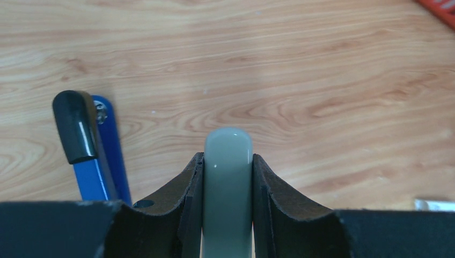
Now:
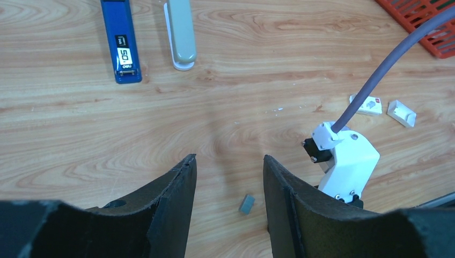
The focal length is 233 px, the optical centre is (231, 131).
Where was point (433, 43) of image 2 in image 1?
out of view
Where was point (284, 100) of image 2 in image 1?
hidden
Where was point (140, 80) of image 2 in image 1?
hidden
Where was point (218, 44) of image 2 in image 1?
hidden
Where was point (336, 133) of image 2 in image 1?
moved
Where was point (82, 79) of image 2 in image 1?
hidden
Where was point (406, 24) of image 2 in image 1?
out of view
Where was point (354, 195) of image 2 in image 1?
out of view
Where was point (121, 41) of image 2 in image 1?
hidden
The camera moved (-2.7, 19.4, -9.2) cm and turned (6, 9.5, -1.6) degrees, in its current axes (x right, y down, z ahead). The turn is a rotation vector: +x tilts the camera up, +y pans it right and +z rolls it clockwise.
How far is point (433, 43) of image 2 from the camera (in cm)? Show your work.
Match in image 1: out of view, so can't triangulate
Depth ~ 51.0 cm
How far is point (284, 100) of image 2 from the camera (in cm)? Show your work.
Match in image 1: hidden, so can't triangulate
Depth ~ 37.6 cm
